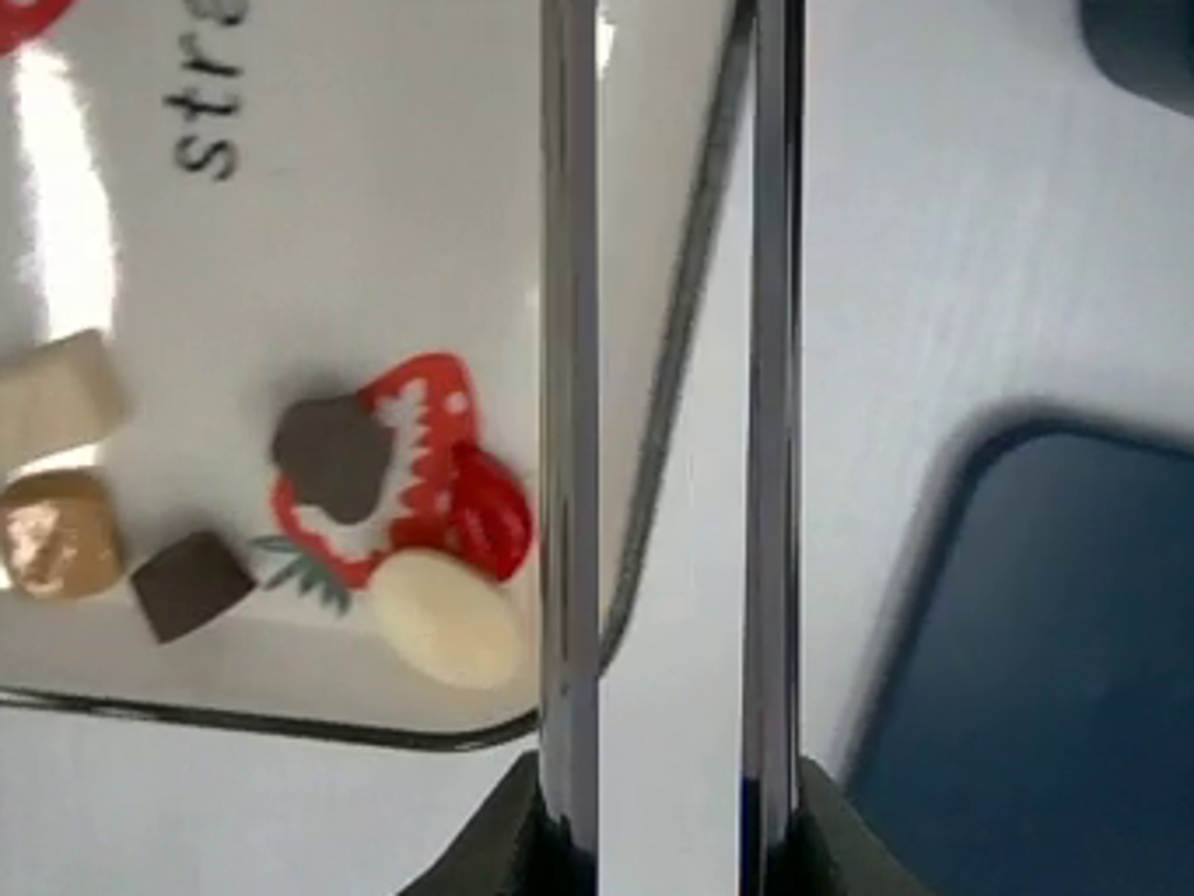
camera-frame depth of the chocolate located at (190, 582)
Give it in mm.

306 mm.

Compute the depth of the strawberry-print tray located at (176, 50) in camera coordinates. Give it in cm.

26.9 cm.

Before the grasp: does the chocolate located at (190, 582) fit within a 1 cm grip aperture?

No.

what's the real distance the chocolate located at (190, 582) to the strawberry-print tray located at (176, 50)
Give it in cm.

11.0 cm.

